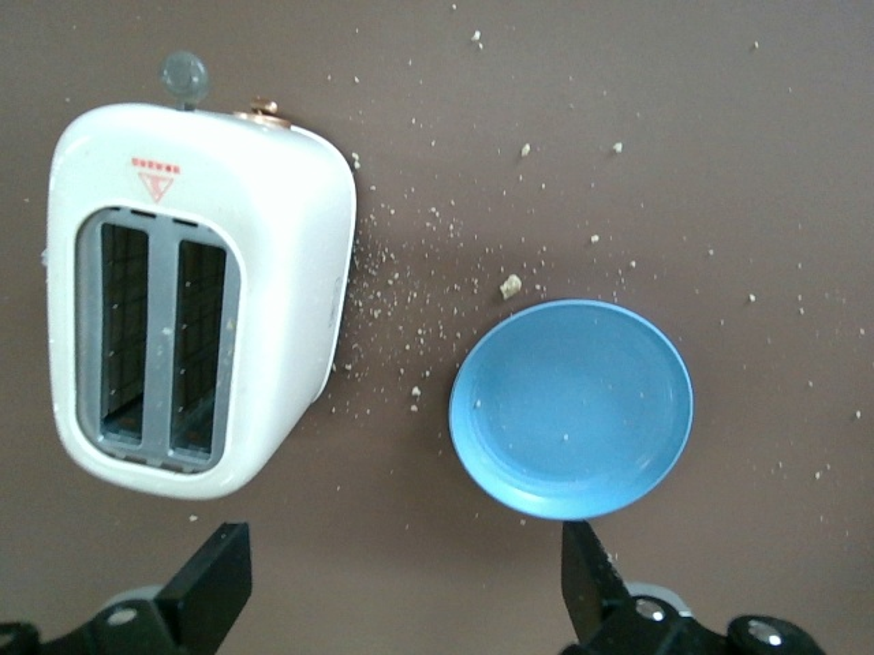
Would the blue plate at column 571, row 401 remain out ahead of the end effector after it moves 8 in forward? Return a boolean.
true
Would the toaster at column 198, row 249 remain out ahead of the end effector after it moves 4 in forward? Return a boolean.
true
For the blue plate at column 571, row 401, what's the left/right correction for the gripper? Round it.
12 cm right
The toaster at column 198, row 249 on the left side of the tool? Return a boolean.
true
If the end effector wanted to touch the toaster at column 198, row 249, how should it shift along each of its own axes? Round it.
12 cm left / 10 cm up / 12 cm forward
